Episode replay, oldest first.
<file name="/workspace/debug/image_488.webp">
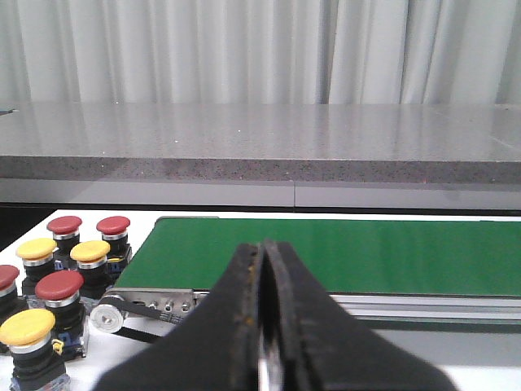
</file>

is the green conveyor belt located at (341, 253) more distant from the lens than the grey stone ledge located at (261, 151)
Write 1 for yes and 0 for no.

0

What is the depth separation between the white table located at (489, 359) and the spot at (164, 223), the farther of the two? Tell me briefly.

Something like 12.0 centimetres.

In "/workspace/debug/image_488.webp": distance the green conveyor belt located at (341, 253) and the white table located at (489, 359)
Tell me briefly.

It comes to 15.7 centimetres.

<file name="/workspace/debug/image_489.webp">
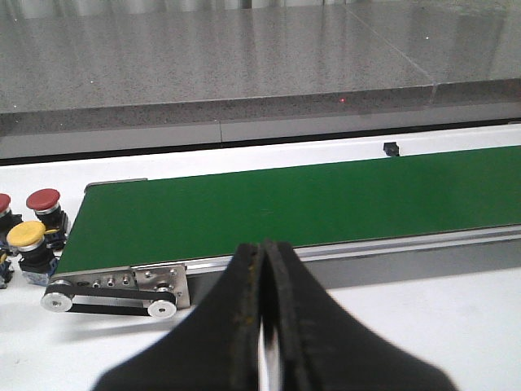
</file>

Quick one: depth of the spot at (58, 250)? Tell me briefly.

The spot at (58, 250) sits about 51.9 centimetres away.

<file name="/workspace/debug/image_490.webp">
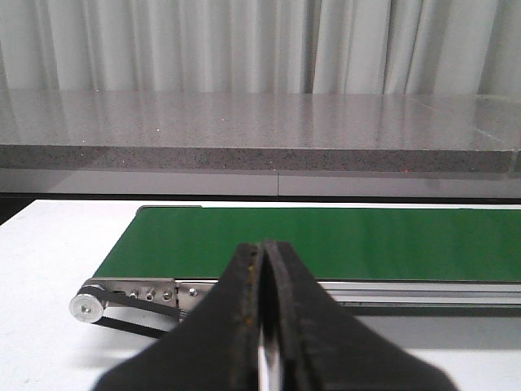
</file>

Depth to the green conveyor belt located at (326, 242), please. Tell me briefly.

41.1 centimetres from the camera.

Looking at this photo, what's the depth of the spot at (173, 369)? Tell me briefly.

The spot at (173, 369) sits about 6.1 centimetres away.

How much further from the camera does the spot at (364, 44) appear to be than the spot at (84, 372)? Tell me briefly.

71.4 centimetres farther.

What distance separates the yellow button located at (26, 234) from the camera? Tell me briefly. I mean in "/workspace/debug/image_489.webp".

43.6 centimetres.

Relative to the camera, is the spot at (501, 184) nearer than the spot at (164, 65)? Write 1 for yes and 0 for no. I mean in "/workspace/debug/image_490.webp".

1

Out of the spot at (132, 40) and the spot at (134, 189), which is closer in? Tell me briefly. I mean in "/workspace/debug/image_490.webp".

The spot at (134, 189) is closer to the camera.

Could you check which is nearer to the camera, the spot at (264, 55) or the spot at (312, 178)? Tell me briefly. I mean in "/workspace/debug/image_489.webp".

Should be the spot at (312, 178).

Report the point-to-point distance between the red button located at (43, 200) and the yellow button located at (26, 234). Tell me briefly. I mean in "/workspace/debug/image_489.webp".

My estimate is 6.1 centimetres.

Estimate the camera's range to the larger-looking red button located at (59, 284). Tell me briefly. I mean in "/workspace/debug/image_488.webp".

About 35.4 centimetres from the camera.

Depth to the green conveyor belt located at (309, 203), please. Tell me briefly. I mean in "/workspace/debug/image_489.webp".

Maybe 47.2 centimetres.

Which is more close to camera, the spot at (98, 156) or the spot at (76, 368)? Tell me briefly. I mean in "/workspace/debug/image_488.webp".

The spot at (76, 368) is in front.

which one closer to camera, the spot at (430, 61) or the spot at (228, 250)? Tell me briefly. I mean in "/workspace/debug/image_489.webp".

The nearer one is the spot at (228, 250).

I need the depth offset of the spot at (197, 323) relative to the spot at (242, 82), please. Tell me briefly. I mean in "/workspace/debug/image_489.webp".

My estimate is -63.7 centimetres.

